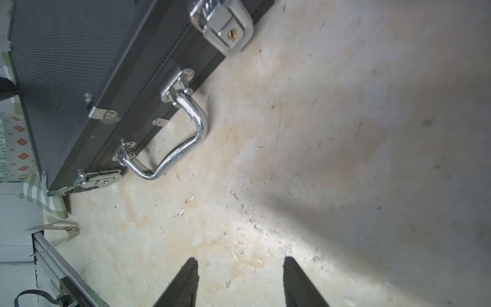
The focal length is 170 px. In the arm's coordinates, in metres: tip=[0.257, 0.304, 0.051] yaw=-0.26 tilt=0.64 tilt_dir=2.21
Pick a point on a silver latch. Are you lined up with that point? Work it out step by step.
Silver latch: at (222, 18)
Going straight down, the gripper lands at: (270, 228)
Error right in the picture ~ -0.015 m
Error up in the picture ~ 0.121 m
Picture right, in the arm's axes = (cos(yaw), sin(yaw)) = (cos(-0.26), sin(-0.26)) = (0.966, -0.257)
Picture up, in the arm's axes = (-sin(yaw), cos(yaw)) = (0.257, 0.966)
Move = error right * picture right + error up * picture up = -0.015 * (0.966, -0.257) + 0.121 * (0.257, 0.966) = (0.017, 0.121) m
Goal = tip + move = (0.257, 0.304) + (0.017, 0.121) = (0.274, 0.425) m
Distance to move = sqrt(0.017**2 + 0.121**2) = 0.122 m
Lined up (within 0.02 m)? 0.122 >= 0.02, so no
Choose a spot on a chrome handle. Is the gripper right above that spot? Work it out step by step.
Chrome handle: at (181, 100)
Going straight down, the gripper lands at: (270, 228)
Error right in the picture ~ -0.062 m
Error up in the picture ~ 0.088 m
Picture right, in the arm's axes = (cos(yaw), sin(yaw)) = (cos(-0.26), sin(-0.26)) = (0.966, -0.257)
Picture up, in the arm's axes = (-sin(yaw), cos(yaw)) = (0.257, 0.966)
Move = error right * picture right + error up * picture up = -0.062 * (0.966, -0.257) + 0.088 * (0.257, 0.966) = (-0.037, 0.101) m
Goal = tip + move = (0.257, 0.304) + (-0.037, 0.101) = (0.220, 0.405) m
Distance to move = sqrt((-0.037)**2 + 0.101**2) = 0.108 m
Lined up (within 0.02 m)? 0.108 >= 0.02, so no
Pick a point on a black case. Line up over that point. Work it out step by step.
Black case: at (65, 37)
Going straight down, the gripper lands at: (270, 228)
Error right in the picture ~ -0.160 m
Error up in the picture ~ 0.139 m
Picture right, in the arm's axes = (cos(yaw), sin(yaw)) = (cos(-0.26), sin(-0.26)) = (0.966, -0.257)
Picture up, in the arm's axes = (-sin(yaw), cos(yaw)) = (0.257, 0.966)
Move = error right * picture right + error up * picture up = -0.160 * (0.966, -0.257) + 0.139 * (0.257, 0.966) = (-0.119, 0.175) m
Goal = tip + move = (0.257, 0.304) + (-0.119, 0.175) = (0.138, 0.479) m
Distance to move = sqrt((-0.119)**2 + 0.175**2) = 0.212 m
Already lined up (within 0.02 m)? 0.212 >= 0.02, so no
